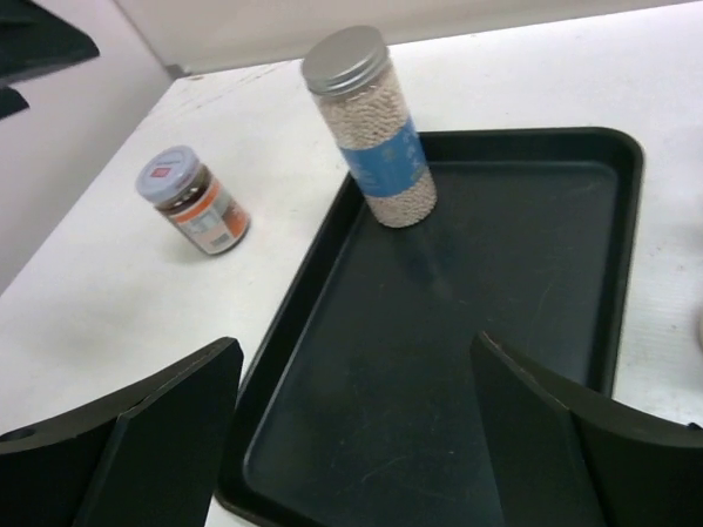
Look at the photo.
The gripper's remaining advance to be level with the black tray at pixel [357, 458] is 27 millimeters.
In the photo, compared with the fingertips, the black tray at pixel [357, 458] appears lower.
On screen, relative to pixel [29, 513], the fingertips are higher.
